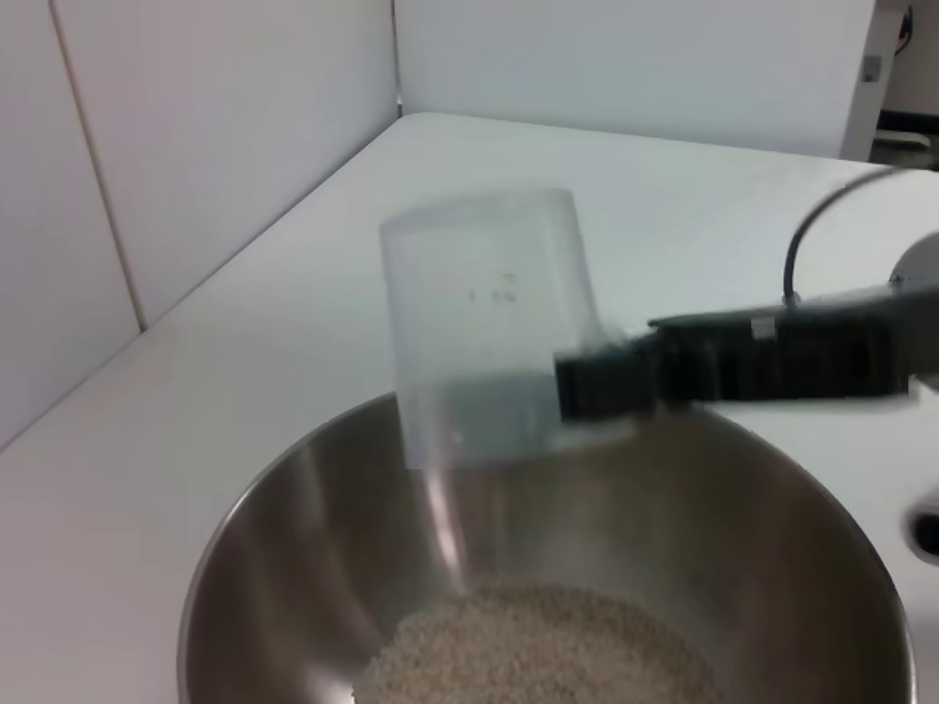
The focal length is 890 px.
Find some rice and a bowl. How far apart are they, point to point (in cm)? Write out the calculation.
Rice: pixel (501, 644), depth ~ 36.9 cm
Bowl: pixel (682, 519), depth ~ 37.0 cm
Difference across the image ~ 9.1 cm
Depth difference = 37.0 - 36.9 = 0.1 cm
Total distance = sqrt(difference across the image**2 + depth difference**2) = sqrt(9.1**2 + 0.1**2) = 9.1 cm
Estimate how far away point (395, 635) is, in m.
0.368
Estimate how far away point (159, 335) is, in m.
0.563
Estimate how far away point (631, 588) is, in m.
0.381
